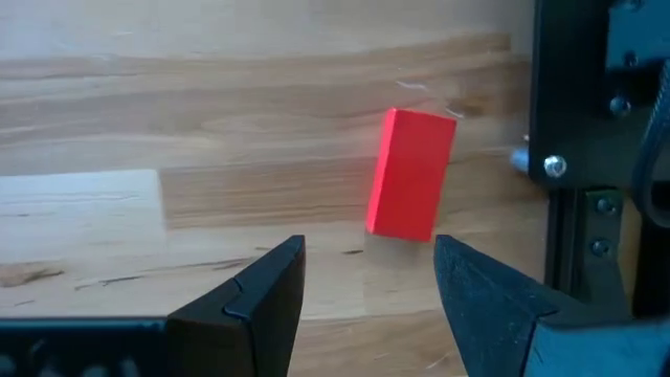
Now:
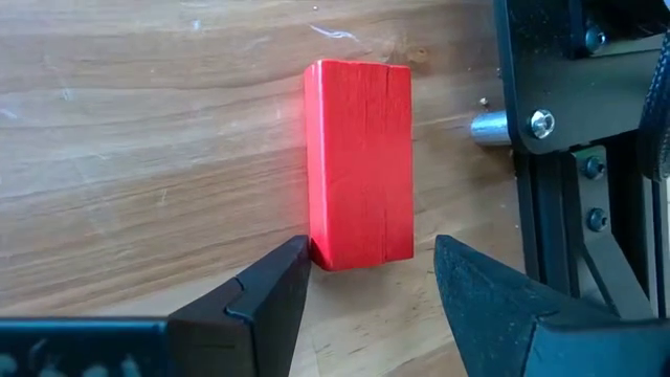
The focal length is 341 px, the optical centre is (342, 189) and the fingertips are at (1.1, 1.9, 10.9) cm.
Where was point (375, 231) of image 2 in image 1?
[408, 218]
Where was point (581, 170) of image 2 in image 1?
[591, 206]
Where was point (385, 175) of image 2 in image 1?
[423, 182]
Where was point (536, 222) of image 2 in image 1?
[557, 239]
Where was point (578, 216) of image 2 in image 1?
[583, 241]
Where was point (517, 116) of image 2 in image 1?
[534, 158]
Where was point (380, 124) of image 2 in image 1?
[426, 153]
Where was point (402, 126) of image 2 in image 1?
[442, 156]
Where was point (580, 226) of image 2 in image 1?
[583, 250]
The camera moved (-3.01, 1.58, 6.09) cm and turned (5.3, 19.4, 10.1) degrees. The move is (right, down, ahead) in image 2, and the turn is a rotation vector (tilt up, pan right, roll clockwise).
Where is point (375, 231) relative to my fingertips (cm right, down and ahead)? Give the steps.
In image 1: (408, 218)
Lens distortion: small
Corrected for the turn = (408, 218) rotated by (-5.3, -19.4, -10.1) degrees = (299, 248)
Disparity in x = 299 - 375 = -76 px
Pixels from centre = 299 - 342 = -43 px
Depth = (focal length × move right - pixels from centre × move ahead) / disparity = (341 × (-3.01) - (-43) × 6.09) / (-76) = (-1026.41 - (-261.87)) / (-76) = -764.54 / (-76) = 10.1 cm
Right of the camera = (x - centre x) × depth / focal length = (375 - 342) × 10.1 / 341 = 1.0 cm
Down from the camera = (y - centre y) × depth / focal length = (231 - 189) × 10.1 / 341 = 1.2 cm
Offset = (right, down, depth) - fingertips = (1.0, 1.2, 10.1) - (1.1, 1.9, 10.9) = (-0.1, -0.7, -0.8) cm
Between the fingers? yes
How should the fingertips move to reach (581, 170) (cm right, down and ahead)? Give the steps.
In image 1: (591, 206)
Lens distortion: small
Corrected for the turn = (591, 206) rotated by (-5.3, -19.4, -10.1) degrees = (447, 205)
Disparity in x = 447 - 581 = -134 px
Pixels from centre = 447 - 342 = 105 px
Depth = (focal length × move right - pixels from centre × move ahead) / disparity = (341 × (-3.01) - 105 × 6.09) / (-134) = (-1026.41 - 639.45) / (-134) = -1665.86 / (-134) = 12.4 cm
Right of the camera = (x - centre x) × depth / focal length = (581 - 342) × 12.4 / 341 = 8.7 cm
Down from the camera = (y - centre y) × depth / focal length = (170 - 189) × 12.4 / 341 = -0.7 cm
Offset = (right, down, depth) - fingertips = (8.7, -0.7, 12.4) - (1.1, 1.9, 10.9) = (7.6, -2.6, 1.5) cm
Between the fingers? no
